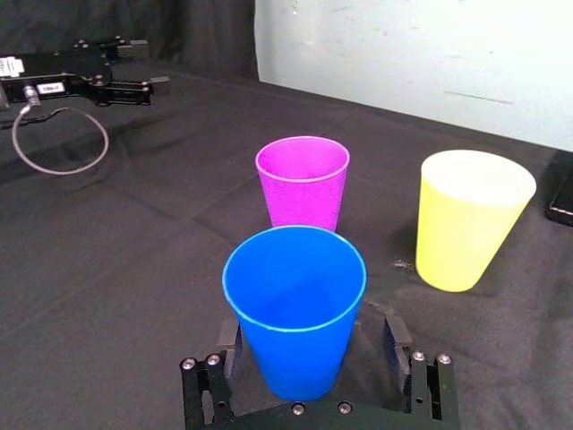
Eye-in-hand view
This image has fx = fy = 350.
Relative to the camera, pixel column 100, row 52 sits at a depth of 370mm.
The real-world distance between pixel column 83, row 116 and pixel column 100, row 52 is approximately 212mm.
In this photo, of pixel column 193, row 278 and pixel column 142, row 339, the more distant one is pixel column 193, row 278.
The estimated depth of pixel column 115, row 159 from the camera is 426mm.
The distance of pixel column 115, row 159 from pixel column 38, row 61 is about 123mm.
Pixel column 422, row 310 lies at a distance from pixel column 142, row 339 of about 185mm.
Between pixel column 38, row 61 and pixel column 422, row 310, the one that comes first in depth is pixel column 422, row 310.
